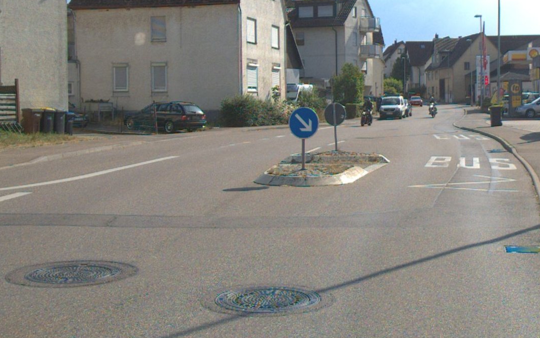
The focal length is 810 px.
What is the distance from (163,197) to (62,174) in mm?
4531

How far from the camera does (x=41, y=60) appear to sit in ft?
112

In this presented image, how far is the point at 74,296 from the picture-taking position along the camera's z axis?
7177 millimetres

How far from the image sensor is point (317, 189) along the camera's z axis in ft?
48.6

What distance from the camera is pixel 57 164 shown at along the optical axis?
20.4m

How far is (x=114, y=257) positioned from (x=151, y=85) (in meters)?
40.0

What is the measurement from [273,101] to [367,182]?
122 ft

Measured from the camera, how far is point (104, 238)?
9636 mm

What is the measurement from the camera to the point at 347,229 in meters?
10.3

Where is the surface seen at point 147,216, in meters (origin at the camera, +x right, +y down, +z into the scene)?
(-1.67, 0.62, 11.41)

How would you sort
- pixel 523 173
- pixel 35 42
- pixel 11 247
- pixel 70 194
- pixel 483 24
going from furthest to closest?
pixel 483 24
pixel 35 42
pixel 523 173
pixel 70 194
pixel 11 247

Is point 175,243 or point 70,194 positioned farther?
point 70,194

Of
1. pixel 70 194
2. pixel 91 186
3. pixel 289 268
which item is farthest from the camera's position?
pixel 91 186

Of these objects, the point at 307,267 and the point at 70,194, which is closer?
the point at 307,267

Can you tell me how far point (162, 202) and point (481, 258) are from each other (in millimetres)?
6062

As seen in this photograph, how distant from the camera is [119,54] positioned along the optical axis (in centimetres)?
4825

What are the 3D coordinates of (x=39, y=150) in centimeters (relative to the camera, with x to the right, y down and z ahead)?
(-653, -51, 2375)

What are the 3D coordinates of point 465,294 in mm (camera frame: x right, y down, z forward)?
(1607, 987, 6689)

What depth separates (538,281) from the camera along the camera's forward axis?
23.9 feet

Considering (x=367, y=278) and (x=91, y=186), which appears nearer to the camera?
(x=367, y=278)

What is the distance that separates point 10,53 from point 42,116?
2667 millimetres

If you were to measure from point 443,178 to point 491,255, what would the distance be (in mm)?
8575

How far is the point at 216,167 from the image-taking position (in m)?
19.4
